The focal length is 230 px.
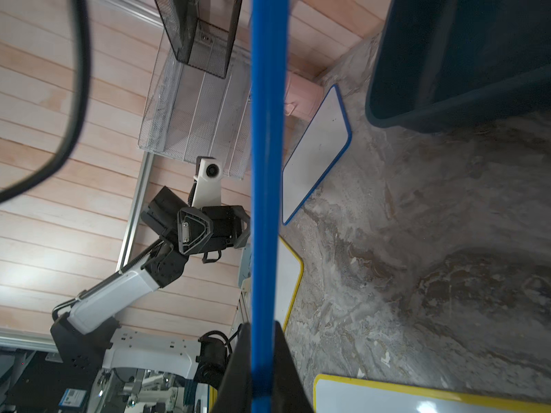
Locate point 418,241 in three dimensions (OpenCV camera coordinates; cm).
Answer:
(15.6, 3.5, 26.3)

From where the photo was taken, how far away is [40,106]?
23.95 inches

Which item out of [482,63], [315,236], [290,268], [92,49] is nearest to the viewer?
[482,63]

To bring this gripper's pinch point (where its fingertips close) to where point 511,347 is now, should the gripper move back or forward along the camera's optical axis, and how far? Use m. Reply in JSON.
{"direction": "forward", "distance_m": 0.081}

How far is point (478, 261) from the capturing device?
207mm

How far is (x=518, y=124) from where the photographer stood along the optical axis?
205 mm

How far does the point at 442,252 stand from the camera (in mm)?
237

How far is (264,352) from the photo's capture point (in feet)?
0.214

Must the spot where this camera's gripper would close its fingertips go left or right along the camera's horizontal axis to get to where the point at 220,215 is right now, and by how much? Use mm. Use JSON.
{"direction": "left", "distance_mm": 79}

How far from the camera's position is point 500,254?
0.194m

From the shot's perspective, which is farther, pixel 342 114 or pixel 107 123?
pixel 107 123

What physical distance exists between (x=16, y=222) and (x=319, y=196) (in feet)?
2.921

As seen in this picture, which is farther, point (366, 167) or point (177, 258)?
point (177, 258)

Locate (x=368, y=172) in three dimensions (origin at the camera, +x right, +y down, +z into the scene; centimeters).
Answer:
(14.4, -5.0, 37.1)

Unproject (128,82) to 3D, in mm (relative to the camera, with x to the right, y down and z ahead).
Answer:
(-433, -340, 652)

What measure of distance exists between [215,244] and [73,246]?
0.664 meters

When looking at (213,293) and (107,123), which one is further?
(213,293)

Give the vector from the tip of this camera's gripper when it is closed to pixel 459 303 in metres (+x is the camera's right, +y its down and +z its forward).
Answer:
(0.165, 0.030, 0.117)

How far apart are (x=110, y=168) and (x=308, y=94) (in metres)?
0.622

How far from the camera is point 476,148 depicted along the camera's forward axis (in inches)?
9.06

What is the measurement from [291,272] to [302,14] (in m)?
0.537

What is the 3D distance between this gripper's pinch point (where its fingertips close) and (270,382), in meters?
0.028

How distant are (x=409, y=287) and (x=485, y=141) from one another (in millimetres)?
150

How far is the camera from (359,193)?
0.379 m

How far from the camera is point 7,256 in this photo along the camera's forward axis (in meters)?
0.663

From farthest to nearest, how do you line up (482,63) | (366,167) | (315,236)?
1. (315,236)
2. (366,167)
3. (482,63)

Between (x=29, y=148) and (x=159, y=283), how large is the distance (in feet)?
1.989
